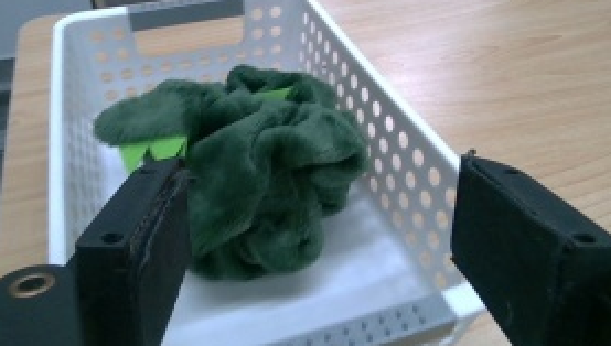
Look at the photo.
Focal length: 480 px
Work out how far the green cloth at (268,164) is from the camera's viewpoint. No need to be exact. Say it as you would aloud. twenty-one centimetres
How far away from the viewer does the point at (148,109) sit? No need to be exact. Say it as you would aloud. twenty-two centimetres
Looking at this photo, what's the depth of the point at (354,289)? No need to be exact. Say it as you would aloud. twenty-five centimetres
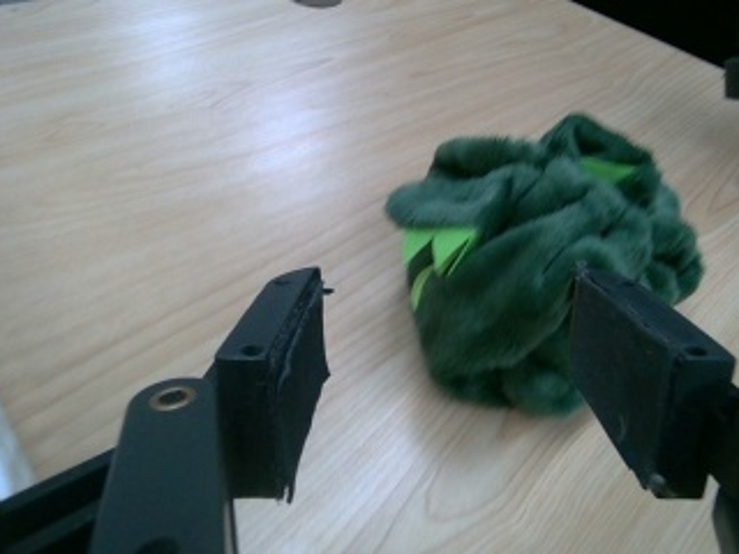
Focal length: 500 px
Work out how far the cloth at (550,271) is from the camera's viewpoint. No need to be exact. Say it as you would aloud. sixteen centimetres
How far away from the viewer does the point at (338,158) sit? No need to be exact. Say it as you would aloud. thirty centimetres
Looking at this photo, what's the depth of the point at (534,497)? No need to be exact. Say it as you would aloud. eighteen centimetres
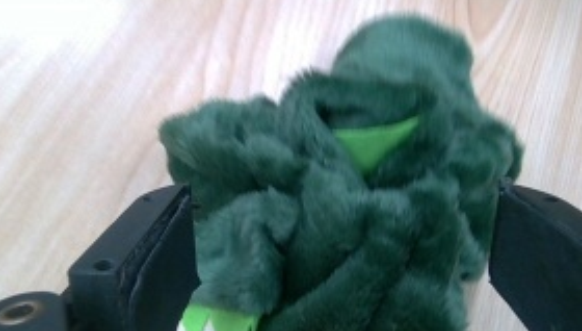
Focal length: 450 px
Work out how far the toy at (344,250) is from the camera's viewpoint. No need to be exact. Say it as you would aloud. eleven centimetres
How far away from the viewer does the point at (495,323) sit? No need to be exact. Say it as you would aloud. eighteen centimetres
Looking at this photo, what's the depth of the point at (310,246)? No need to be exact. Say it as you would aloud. eleven centimetres
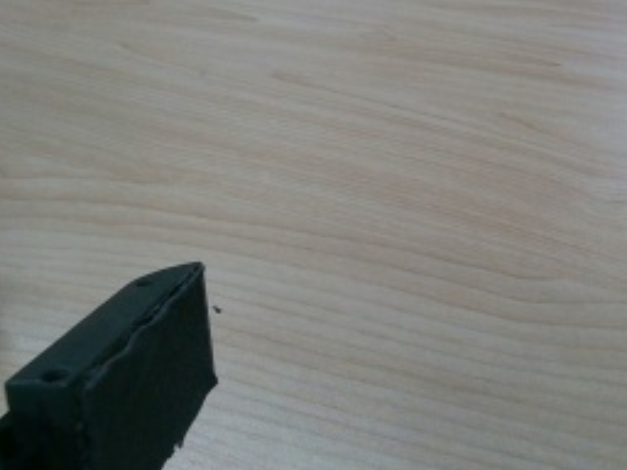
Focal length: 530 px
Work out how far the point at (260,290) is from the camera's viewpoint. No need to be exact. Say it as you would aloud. eighteen centimetres
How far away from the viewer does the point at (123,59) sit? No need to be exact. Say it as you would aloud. thirty centimetres
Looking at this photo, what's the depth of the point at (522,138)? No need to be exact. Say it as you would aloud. twenty-three centimetres
